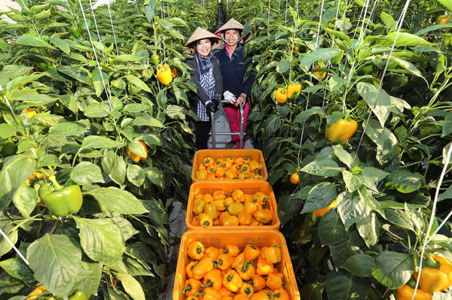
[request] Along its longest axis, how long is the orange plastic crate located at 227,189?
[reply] 0.46 meters
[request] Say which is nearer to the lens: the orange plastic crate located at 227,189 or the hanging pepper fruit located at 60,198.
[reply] The hanging pepper fruit
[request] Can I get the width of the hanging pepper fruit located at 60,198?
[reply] 0.08 meters
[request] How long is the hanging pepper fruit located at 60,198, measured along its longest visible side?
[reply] 0.11 meters
